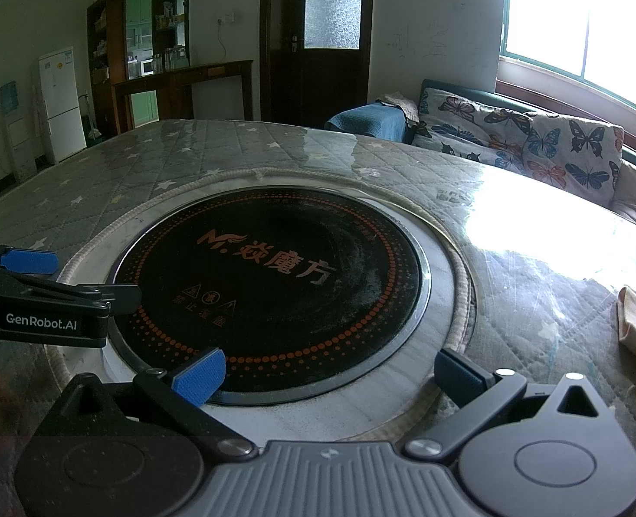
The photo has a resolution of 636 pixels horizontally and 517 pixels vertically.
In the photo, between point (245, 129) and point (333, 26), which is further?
point (333, 26)

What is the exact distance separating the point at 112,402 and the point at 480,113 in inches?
70.06

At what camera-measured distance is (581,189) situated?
119.2 centimetres

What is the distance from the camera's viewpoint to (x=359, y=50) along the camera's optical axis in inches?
69.20

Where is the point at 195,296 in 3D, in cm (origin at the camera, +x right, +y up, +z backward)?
(-7.9, -2.4, -19.5)

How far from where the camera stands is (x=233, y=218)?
0.277 metres

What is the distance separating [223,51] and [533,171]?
2.425m

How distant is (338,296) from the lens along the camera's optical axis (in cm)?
19.8

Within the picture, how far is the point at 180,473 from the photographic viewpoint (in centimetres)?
4.7

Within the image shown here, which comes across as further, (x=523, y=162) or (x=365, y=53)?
(x=365, y=53)

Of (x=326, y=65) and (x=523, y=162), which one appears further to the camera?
(x=326, y=65)

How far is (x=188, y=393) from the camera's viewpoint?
0.095m

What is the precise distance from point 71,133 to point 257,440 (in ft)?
14.967

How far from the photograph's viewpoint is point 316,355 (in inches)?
6.29

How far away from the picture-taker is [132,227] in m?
0.270

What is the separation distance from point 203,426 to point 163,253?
7.85 inches

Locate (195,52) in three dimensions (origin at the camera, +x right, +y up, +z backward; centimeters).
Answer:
(-111.7, 186.8, -231.1)

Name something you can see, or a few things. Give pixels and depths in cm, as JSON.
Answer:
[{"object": "black round hob plate", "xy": [264, 287], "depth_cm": 20.3}]
